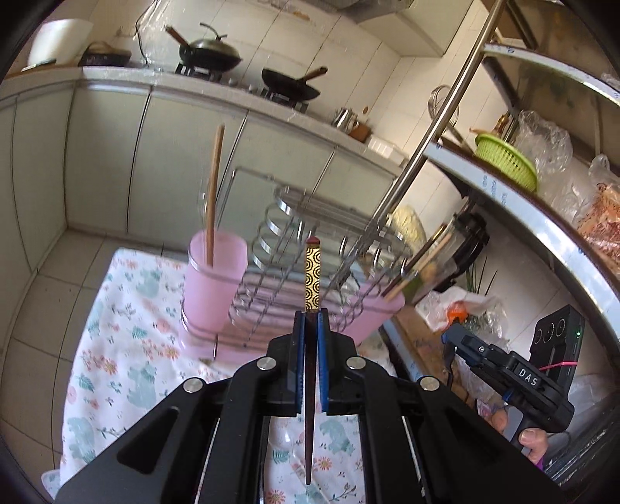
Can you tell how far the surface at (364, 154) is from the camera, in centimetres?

98.1 centimetres.

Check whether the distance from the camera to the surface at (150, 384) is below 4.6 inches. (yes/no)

No.

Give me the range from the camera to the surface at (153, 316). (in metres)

0.279 metres.

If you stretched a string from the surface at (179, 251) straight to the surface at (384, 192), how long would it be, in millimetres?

1062 millimetres.

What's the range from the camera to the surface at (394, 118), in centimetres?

116.5 centimetres.

